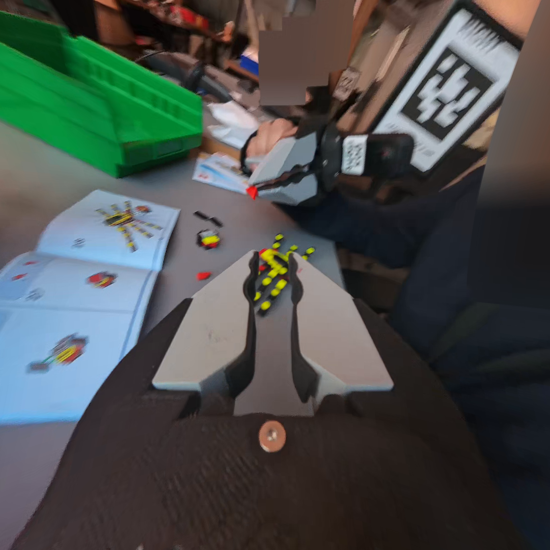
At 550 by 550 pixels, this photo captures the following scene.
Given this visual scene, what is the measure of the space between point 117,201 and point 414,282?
40.9 cm

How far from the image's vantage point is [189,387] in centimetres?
6.3

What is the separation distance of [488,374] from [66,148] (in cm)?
56.5

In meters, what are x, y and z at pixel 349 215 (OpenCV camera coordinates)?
(0.135, -0.109, 0.420)

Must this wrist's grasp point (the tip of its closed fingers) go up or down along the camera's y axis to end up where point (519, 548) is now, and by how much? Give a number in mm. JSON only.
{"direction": "down", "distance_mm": 62}

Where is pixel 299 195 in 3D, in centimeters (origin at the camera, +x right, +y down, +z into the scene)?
(2.6, -8.3, 24.0)

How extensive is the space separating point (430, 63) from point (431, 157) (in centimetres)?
21.8

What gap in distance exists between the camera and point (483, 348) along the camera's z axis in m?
0.218

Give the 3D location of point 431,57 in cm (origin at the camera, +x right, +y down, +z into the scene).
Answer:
(37.1, -51.7, 54.8)

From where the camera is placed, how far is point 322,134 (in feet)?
0.814

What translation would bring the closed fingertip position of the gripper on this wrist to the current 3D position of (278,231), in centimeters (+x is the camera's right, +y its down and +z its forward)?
(0.6, -5.9, 24.5)

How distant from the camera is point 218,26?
483.4 centimetres

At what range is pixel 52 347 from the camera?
15.7cm

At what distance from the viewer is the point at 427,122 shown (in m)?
0.623

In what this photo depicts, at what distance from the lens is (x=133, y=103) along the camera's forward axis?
1.467ft

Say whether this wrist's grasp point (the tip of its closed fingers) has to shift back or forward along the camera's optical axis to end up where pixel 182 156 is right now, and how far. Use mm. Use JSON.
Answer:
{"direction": "forward", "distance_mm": 302}

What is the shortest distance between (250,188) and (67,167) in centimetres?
29.4

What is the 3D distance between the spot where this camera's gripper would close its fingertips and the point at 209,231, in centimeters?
17.7

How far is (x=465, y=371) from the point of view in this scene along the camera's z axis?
0.732ft

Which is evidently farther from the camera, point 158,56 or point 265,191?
point 158,56

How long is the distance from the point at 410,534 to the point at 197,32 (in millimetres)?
5959

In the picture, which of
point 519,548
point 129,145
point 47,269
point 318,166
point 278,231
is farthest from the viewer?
point 278,231

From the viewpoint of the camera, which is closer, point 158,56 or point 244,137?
point 244,137

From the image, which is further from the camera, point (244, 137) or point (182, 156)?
point (244, 137)

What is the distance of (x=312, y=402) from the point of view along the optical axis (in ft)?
0.687

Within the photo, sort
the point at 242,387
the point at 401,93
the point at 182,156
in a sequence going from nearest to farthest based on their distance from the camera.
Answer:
the point at 242,387, the point at 182,156, the point at 401,93

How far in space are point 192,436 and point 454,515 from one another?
0.050 meters
